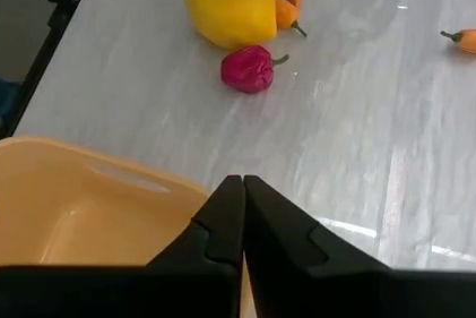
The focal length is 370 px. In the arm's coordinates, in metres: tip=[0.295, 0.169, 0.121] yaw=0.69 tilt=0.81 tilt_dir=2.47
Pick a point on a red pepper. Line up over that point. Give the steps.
Red pepper: pixel (248, 71)
Where the gripper would land: (272, 241)
Offset right in the picture ≈ -0.007 m
Offset up in the picture ≈ 0.103 m
Picture right, in the arm's axes = (cos(yaw), sin(yaw)) = (cos(0.69), sin(0.69)) = (0.771, 0.637)
Picture up, in the arm's axes = (-sin(yaw), cos(yaw)) = (-0.637, 0.771)
Move = offset right · picture right + offset up · picture up = -0.007 · (0.771, 0.637) + 0.103 · (-0.637, 0.771) = (-0.071, 0.075) m
New position = tip + move = (0.295, 0.169) + (-0.071, 0.075) = (0.224, 0.244) m
Length of the move = √((-0.071)² + 0.075²) = 0.103 m
Lined up before the move (within 0.02 m)? 0.103 ≥ 0.02, so no
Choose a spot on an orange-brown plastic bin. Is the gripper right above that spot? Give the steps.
Orange-brown plastic bin: pixel (89, 209)
Where the gripper would land: (272, 241)
Offset right in the picture ≈ -0.118 m
Offset up in the picture ≈ 0.022 m
Picture right, in the arm's axes = (cos(yaw), sin(yaw)) = (cos(0.69), sin(0.69)) = (0.771, 0.637)
Picture up, in the arm's axes = (-sin(yaw), cos(yaw)) = (-0.637, 0.771)
Move = offset right · picture right + offset up · picture up = -0.118 · (0.771, 0.637) + 0.022 · (-0.637, 0.771) = (-0.105, -0.058) m
New position = tip + move = (0.295, 0.169) + (-0.105, -0.058) = (0.190, 0.111) m
Length of the move = √((-0.105)² + (-0.058)²) = 0.120 m
Lined up (within 0.02 m)? 0.120 ≥ 0.02, so no
